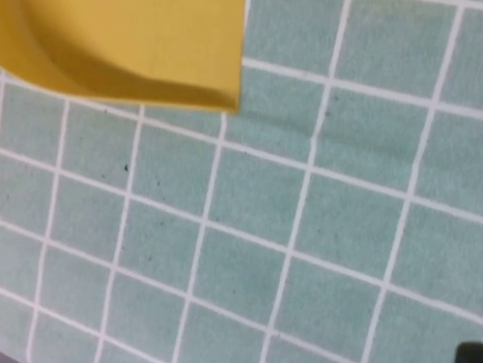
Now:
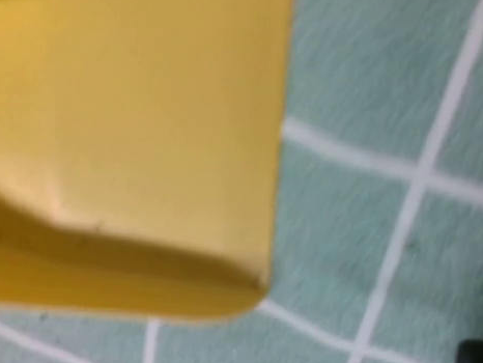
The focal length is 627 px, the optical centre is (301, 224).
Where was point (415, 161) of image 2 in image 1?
[326, 76]
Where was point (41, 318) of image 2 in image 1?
[155, 188]
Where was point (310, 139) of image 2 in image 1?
[284, 72]
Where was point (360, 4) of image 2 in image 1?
[303, 14]
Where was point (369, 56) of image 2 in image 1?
[307, 34]
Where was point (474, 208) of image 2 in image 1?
[351, 93]
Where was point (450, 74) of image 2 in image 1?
[337, 37]
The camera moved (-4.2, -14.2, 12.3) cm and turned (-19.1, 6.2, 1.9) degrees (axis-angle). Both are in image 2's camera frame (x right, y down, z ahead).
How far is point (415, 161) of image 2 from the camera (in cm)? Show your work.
Same point in image 1: (326, 76)
Lens distortion: small
Corrected for the turn = (326, 76) rotated by (19.1, -6.2, -1.9) degrees = (246, -174)
Disparity in y = -174 - 161 = -335 px
Pixels from centre = -174 - 224 = -398 px
Depth = (focal length * move down - pixels from centre * move ahead) / disparity = (627 * (-14.2) - (-398) * 12.3) / (-335) = (-8903.4 - (-4895.4)) / (-335) = -4008 / (-335) = 12.0 cm
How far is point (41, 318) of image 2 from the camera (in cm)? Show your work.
Same point in image 1: (155, 188)
Lens distortion: small
Corrected for the turn = (155, 188) rotated by (19.1, -6.2, -1.9) degrees = (61, -33)
Disparity in y = -33 - 318 = -351 px
Pixels from centre = -33 - 224 = -257 px
Depth = (focal length * move down - pixels from centre * move ahead) / disparity = (627 * (-14.2) - (-257) * 12.3) / (-351) = (-8903.4 - (-3161.1)) / (-351) = -5742.3 / (-351) = 16.4 cm
